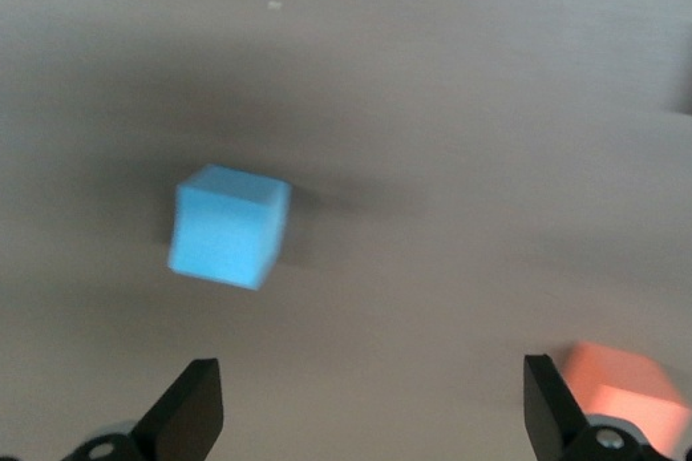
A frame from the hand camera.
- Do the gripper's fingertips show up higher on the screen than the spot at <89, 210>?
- no
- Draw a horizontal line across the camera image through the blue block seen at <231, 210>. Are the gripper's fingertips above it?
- no
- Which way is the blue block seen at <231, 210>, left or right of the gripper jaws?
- left
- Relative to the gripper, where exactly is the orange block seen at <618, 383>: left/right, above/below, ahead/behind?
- 172 mm right, 120 mm down and 208 mm forward
